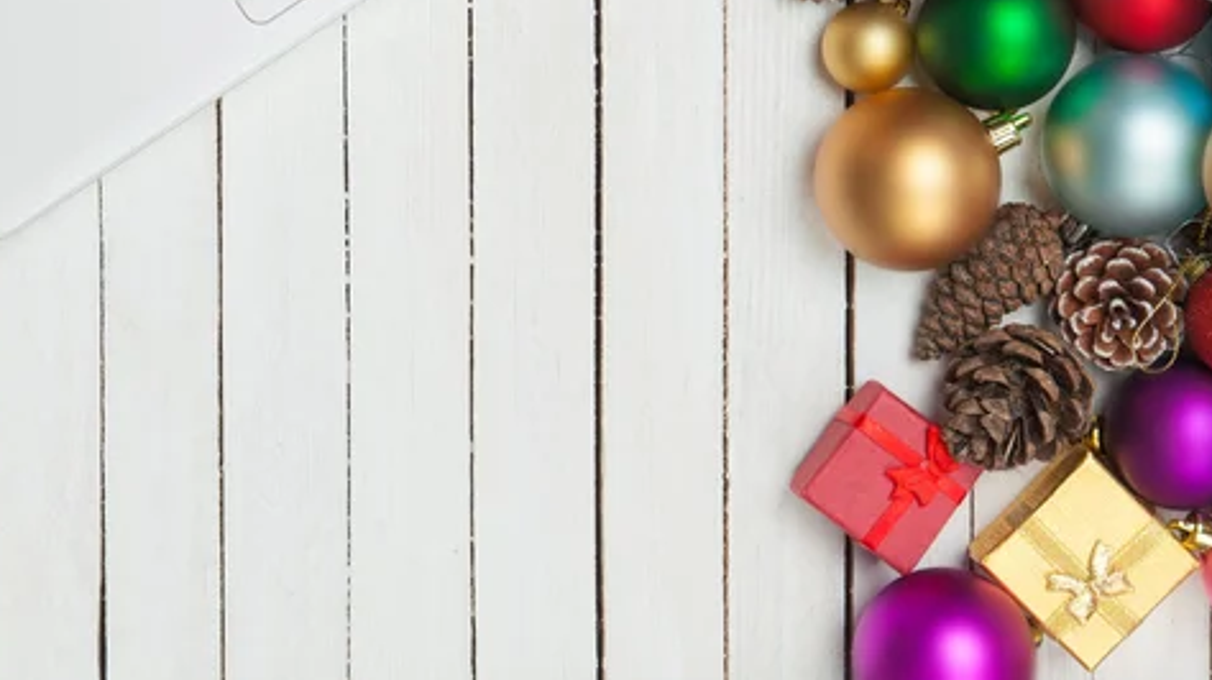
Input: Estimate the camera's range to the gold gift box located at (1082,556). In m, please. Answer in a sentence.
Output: It's 0.896m away.
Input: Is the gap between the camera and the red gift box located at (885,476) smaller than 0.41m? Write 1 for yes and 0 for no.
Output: 0
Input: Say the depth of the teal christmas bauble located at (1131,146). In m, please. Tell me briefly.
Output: 0.867m.
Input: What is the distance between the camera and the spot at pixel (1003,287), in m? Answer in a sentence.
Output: The spot at pixel (1003,287) sits about 0.891m away.
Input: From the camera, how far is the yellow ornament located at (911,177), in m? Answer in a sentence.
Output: I'd say 0.862m.
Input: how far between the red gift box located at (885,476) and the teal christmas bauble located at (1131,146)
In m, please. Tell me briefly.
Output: ~0.127m
